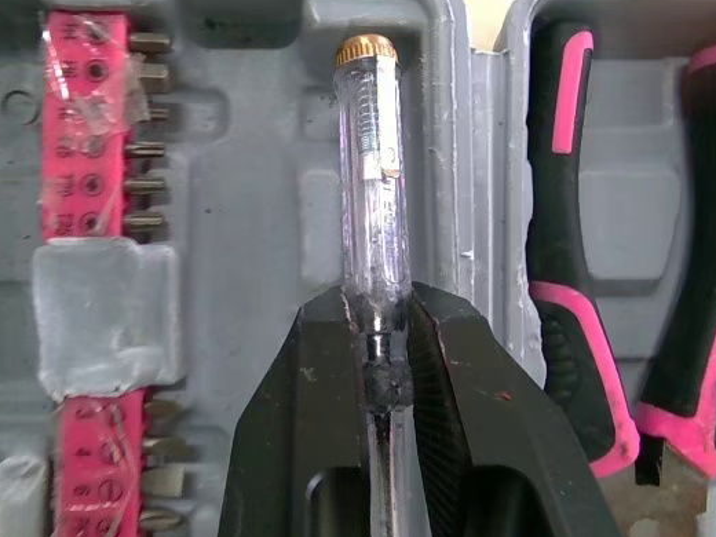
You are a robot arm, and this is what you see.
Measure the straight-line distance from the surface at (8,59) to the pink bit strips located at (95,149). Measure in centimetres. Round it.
3cm
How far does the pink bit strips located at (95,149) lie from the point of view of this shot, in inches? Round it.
4in
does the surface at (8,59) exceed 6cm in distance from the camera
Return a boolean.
true
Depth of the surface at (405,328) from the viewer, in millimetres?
96mm
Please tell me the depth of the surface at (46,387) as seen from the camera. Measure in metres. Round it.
0.11m
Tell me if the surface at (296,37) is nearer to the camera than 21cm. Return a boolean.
true
